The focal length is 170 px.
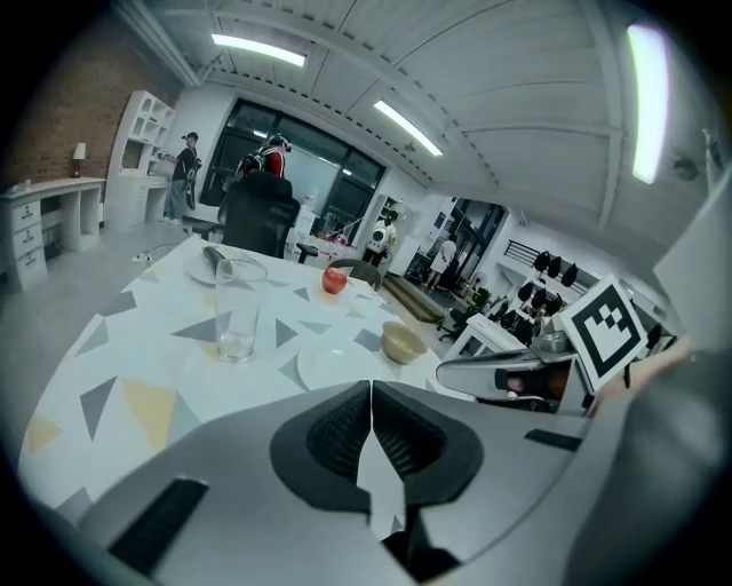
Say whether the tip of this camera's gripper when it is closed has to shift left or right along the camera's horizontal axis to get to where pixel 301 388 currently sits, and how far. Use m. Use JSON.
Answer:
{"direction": "left", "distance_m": 0.101}

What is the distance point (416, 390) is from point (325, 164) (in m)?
4.25

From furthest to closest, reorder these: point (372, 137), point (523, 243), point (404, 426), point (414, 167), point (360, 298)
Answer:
point (523, 243) > point (414, 167) > point (372, 137) > point (360, 298) > point (404, 426)

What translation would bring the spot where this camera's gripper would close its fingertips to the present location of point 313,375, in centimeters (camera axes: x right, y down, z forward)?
(-8.9, 6.5, 12.5)

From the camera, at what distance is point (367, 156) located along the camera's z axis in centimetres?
332.6

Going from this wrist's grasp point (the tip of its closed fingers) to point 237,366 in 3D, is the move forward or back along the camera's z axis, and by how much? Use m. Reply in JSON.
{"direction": "forward", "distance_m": 0.081}

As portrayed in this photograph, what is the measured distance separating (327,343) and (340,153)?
4.25m

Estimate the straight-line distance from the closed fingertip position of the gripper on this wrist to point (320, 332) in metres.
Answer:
0.26

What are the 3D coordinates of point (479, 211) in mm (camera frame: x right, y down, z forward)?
(3852, -2947, 5071)

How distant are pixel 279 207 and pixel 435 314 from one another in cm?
282.7

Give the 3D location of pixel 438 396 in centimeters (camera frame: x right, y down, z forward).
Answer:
(3.7, 5.3, 8.0)

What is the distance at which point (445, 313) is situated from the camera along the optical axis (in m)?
3.23

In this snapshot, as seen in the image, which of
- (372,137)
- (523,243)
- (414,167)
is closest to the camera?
(372,137)

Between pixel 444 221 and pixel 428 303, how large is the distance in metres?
2.85

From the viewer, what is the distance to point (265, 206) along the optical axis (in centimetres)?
99.5

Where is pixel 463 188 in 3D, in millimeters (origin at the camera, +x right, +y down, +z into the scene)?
(2028, -2304, 3085)

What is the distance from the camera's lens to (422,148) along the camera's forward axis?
2.57 meters

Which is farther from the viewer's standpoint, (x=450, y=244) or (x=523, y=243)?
(x=523, y=243)

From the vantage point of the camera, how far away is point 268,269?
1.580 ft

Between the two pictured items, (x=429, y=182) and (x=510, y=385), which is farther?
(x=429, y=182)

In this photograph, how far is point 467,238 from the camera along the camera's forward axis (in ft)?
17.21

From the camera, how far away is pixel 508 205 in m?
2.41

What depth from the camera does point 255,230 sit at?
39.79 inches

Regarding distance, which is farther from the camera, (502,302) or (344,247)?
(344,247)

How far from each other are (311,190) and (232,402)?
3.71 meters

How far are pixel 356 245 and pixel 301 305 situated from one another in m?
3.82

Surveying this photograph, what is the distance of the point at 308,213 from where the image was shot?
3.00 meters
